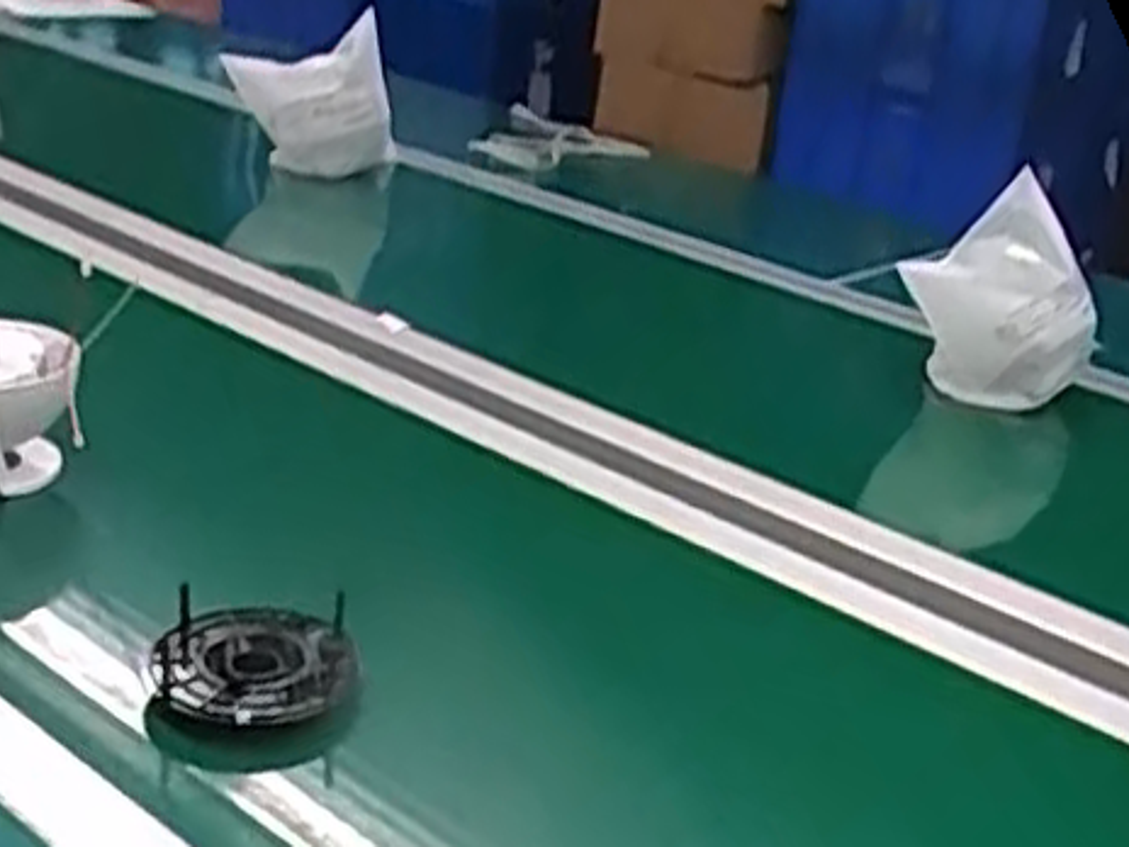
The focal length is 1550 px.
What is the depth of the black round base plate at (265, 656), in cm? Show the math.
Opposite edges: (146, 662), (358, 661)
True size ≈ 10.6 cm
Size in the image = √((358 - 146)² + (662 - 661)²) = 212 px
Depth = focal length × true size / size in the image = 1550 × 10.6 / 212 = 77.5 cm
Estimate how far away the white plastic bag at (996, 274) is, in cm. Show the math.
Opposite edges: (1029, 165), (1003, 411)
True size ≈ 19.8 cm
Size in the image = √((1029 - 1003)² + (411 - 165)²) = 247 px
Depth = focal length × true size / size in the image = 1550 × 19.8 / 247 = 124.3 cm
